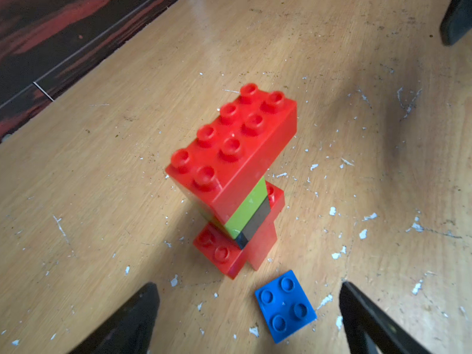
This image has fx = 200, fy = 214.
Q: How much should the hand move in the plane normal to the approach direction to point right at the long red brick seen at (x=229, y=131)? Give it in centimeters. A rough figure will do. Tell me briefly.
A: The gripper should go 1 cm left and 7 cm up.
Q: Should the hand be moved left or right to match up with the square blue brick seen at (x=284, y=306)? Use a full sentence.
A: To reach the square blue brick seen at (x=284, y=306), the hand has to go right.
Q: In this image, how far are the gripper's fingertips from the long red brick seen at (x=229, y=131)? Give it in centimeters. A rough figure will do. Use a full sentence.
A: The long red brick seen at (x=229, y=131) sits 7 cm from the gripper's fingertips.
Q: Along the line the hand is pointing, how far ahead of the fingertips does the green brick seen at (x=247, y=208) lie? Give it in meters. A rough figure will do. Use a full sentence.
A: The along-axis distance from the fingertips to the green brick seen at (x=247, y=208) works out to 0.02 m.
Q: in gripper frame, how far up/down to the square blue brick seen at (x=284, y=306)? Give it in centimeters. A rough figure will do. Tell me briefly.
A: Move the gripper 5 cm down.
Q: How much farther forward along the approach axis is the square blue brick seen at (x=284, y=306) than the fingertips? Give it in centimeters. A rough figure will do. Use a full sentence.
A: The approach depth from the fingertips to the square blue brick seen at (x=284, y=306) is about 2 cm.
